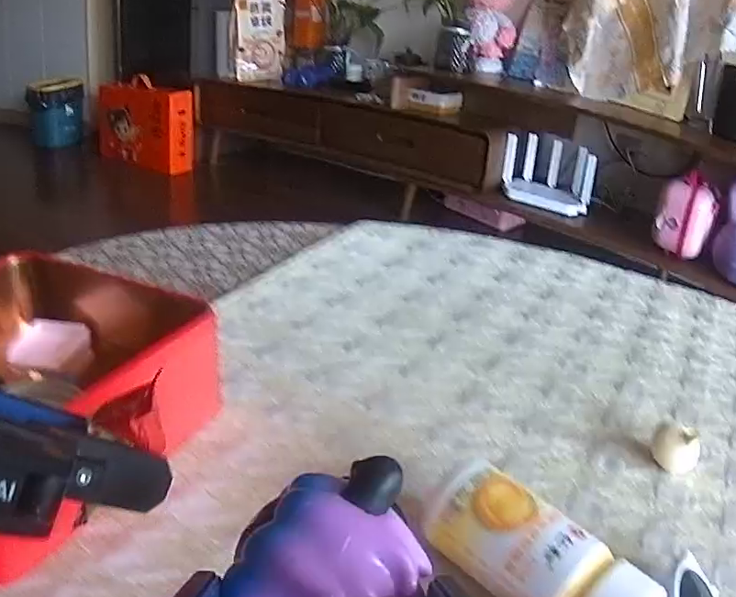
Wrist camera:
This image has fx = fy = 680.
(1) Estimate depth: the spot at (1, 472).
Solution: 0.11 meters
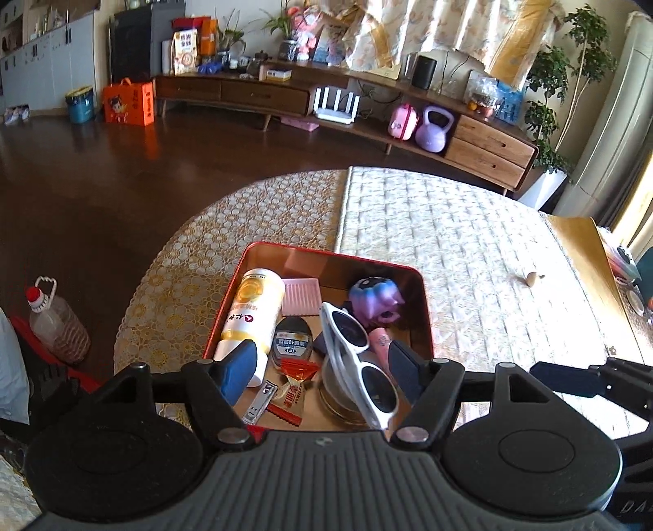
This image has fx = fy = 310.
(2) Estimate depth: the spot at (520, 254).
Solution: 0.49 meters
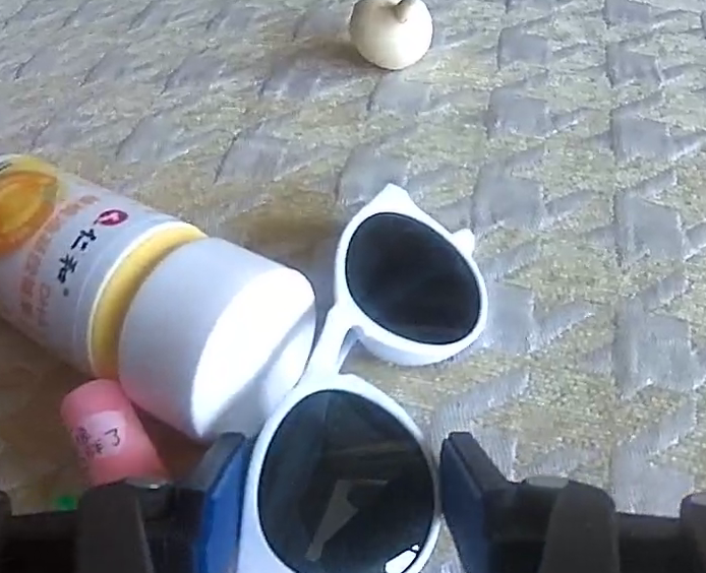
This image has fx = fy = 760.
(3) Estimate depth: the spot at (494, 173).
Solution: 0.24 meters
